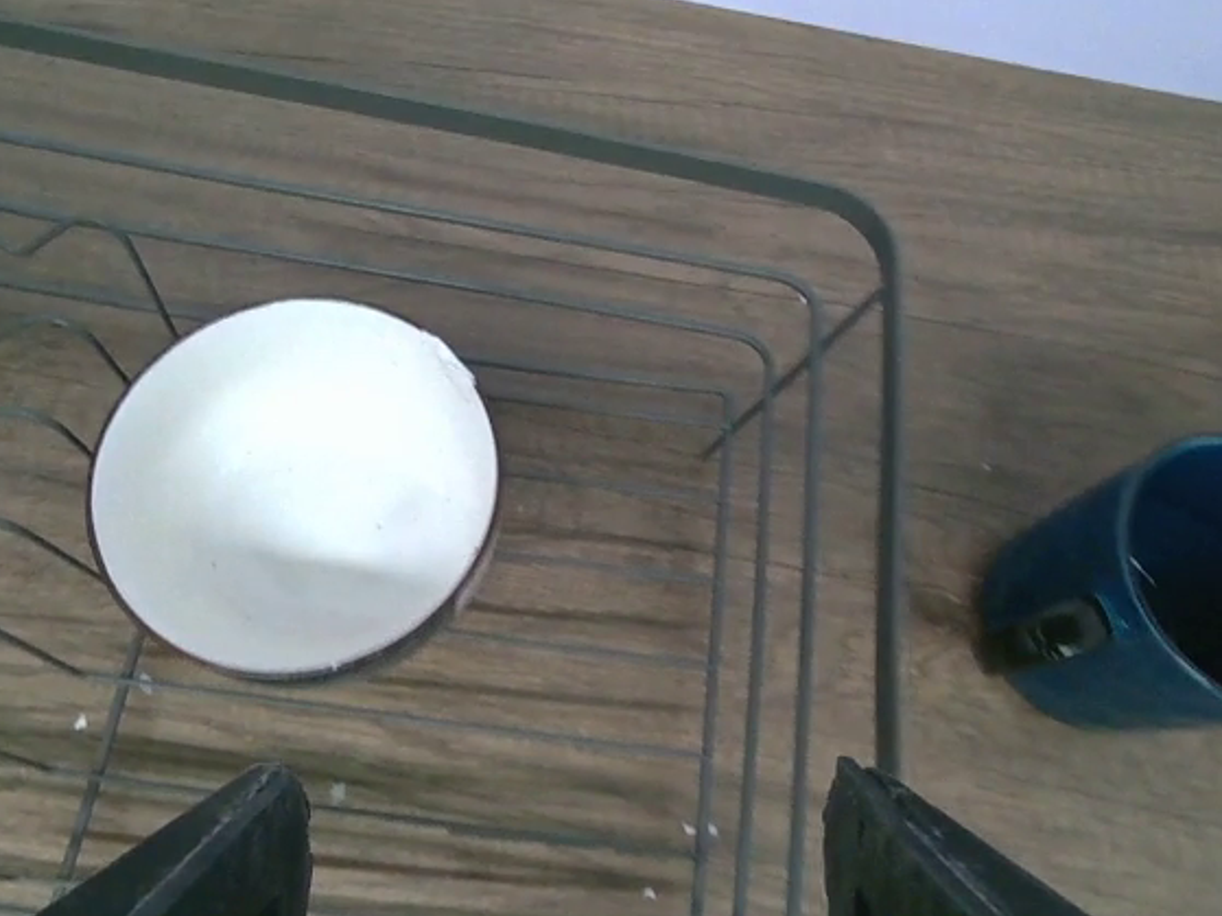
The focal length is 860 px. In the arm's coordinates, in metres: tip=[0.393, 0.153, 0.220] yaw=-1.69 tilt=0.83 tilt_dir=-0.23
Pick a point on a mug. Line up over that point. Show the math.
Mug: pixel (1120, 608)
Spot straight below the gripper: (496, 842)
Gap right in the image ≈ 0.180 m
Gap up in the image ≈ 0.064 m
Image right, in the arm's axes = (cos(yaw), sin(yaw)) = (cos(-1.69), sin(-1.69)) = (-0.119, -0.993)
Image up, in the arm's axes = (-sin(yaw), cos(yaw)) = (0.993, -0.119)
Move = gap right * image right + gap up * image up = 0.180 * (-0.119, -0.993) + 0.064 * (0.993, -0.119) = (0.042, -0.186) m
Target = tip + move = (0.393, 0.153) + (0.042, -0.186) = (0.435, -0.033) m
Distance to move = sqrt(0.042^2 + (-0.186)^2) = 0.191 m
Already lined up (within 0.02 m)? 0.191 >= 0.02, so no
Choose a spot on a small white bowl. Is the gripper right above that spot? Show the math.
Small white bowl: pixel (294, 479)
Spot straight below the gripper: (496, 842)
Gap right in the image ≈ -0.068 m
Gap up in the image ≈ 0.105 m
Image right, in the arm's axes = (cos(yaw), sin(yaw)) = (cos(-1.69), sin(-1.69)) = (-0.119, -0.993)
Image up, in the arm's axes = (-sin(yaw), cos(yaw)) = (0.993, -0.119)
Move = gap right * image right + gap up * image up = -0.068 * (-0.119, -0.993) + 0.105 * (0.993, -0.119) = (0.112, 0.055) m
Target = tip + move = (0.393, 0.153) + (0.112, 0.055) = (0.505, 0.208) m
Distance to move = sqrt(0.112^2 + 0.055^2) = 0.125 m
Lined up (within 0.02 m)? 0.125 >= 0.02, so no
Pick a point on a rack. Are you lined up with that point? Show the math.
Rack: pixel (18, 302)
Spot straight below the gripper: (496, 842)
Gap right in the image ≈ -0.192 m
Gap up in the image ≈ 0.194 m
Image right, in the arm's axes = (cos(yaw), sin(yaw)) = (cos(-1.69), sin(-1.69)) = (-0.119, -0.993)
Image up, in the arm's axes = (-sin(yaw), cos(yaw)) = (0.993, -0.119)
Move = gap right * image right + gap up * image up = -0.192 * (-0.119, -0.993) + 0.194 * (0.993, -0.119) = (0.215, 0.168) m
Target = tip + move = (0.393, 0.153) + (0.215, 0.168) = (0.608, 0.321) m
Distance to move = sqrt(0.215^2 + 0.168^2) = 0.273 m
Lined up (within 0.02 m)? 0.273 >= 0.02, so no
